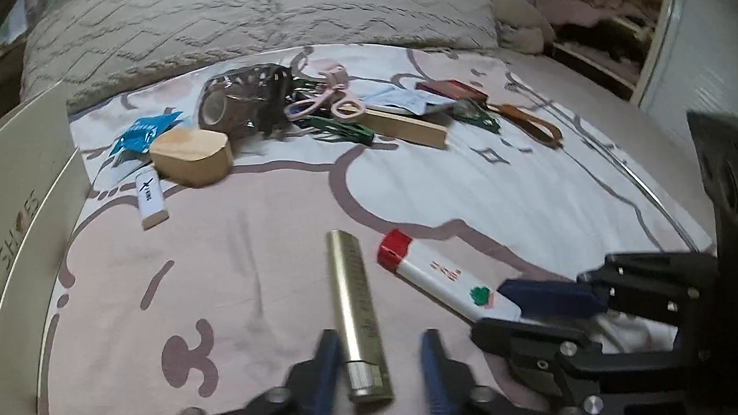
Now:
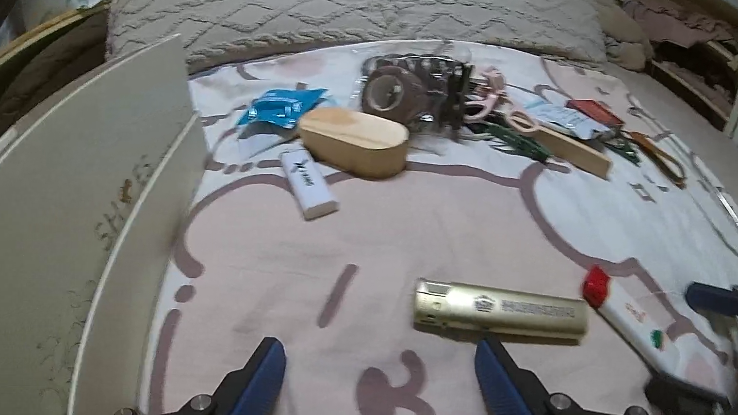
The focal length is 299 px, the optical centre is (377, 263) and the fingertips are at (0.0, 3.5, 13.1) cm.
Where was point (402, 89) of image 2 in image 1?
[226, 102]
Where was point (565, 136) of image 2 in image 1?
[396, 115]
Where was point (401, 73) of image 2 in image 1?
[226, 87]
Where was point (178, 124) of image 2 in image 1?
[61, 163]
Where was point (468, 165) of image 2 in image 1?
[285, 159]
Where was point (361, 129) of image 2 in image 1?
[192, 144]
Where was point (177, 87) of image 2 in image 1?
[59, 129]
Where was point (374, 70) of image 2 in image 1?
[210, 88]
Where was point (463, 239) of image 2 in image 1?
[260, 225]
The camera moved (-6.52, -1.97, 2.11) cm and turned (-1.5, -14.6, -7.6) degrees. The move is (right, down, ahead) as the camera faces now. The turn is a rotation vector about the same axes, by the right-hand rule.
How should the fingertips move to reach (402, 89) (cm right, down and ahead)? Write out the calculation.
In image 1: (226, 102)
Lens distortion: too large to triangulate
Depth by eye ≈ 18.0 cm
Right of the camera ≈ 1.7 cm
Down from the camera ≈ -11.9 cm
Offset = (right, down, depth) - fingertips = (1.7, -11.9, 18.0) - (0.0, 3.5, 13.1) = (1.7, -15.4, 4.9) cm
If I closed now, would that point be between the fingertips? no
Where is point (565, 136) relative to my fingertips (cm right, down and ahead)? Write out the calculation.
In image 1: (396, 115)
Lens distortion: too large to triangulate
Depth by eye ≈ 19.5 cm
Right of the camera ≈ 15.5 cm
Down from the camera ≈ -10.5 cm
Offset = (right, down, depth) - fingertips = (15.5, -10.5, 19.5) - (0.0, 3.5, 13.1) = (15.5, -14.0, 6.4) cm
If I closed now, would that point be between the fingertips? no
